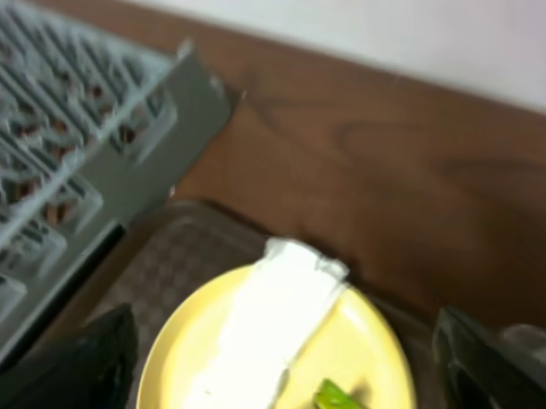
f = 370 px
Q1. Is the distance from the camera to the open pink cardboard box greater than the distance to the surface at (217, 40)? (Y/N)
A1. I don't see the open pink cardboard box anywhere in the frame.

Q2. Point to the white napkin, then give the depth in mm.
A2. (270, 318), 268 mm

